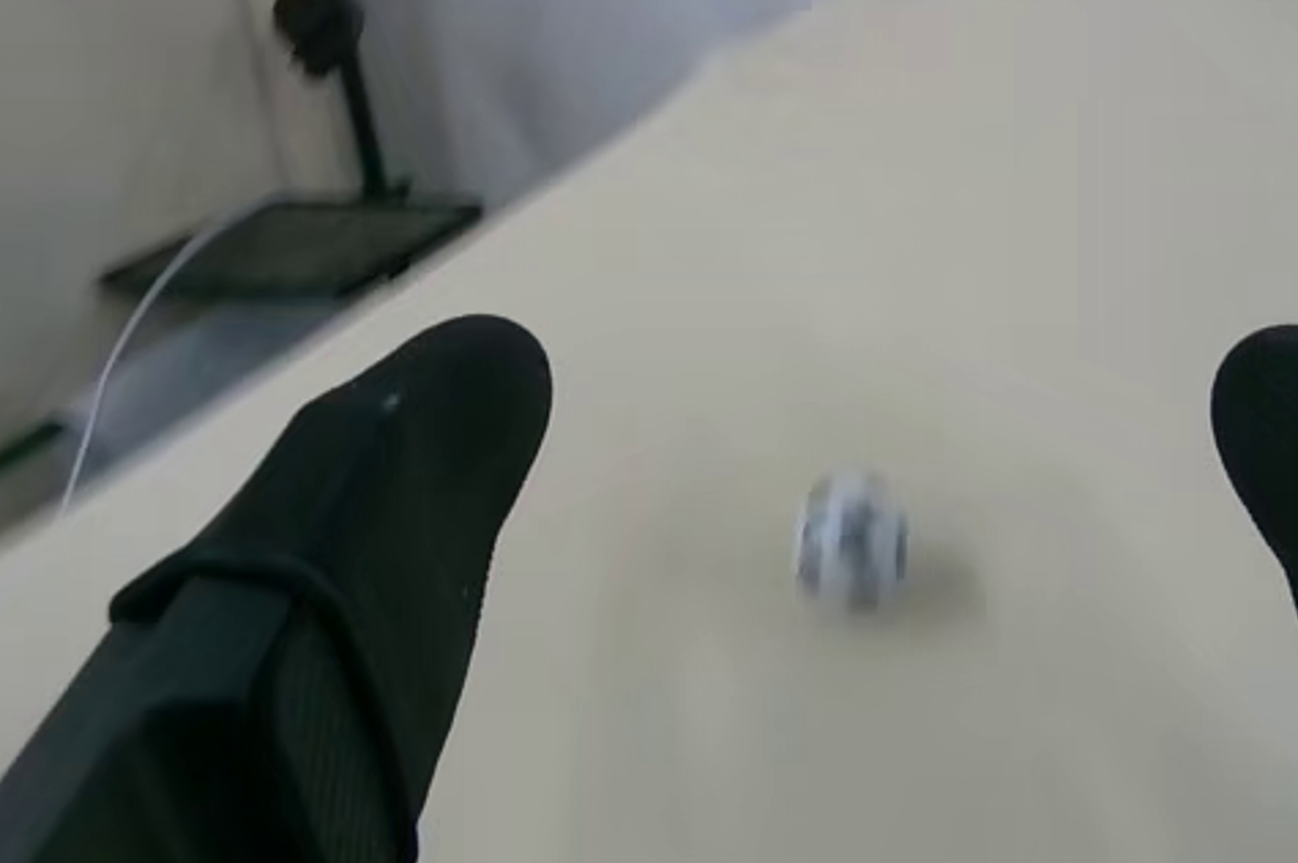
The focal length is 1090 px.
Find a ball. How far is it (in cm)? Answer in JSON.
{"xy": [851, 555], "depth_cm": 20.5}
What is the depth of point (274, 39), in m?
0.88
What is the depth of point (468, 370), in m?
0.09
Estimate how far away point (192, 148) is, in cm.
84.9
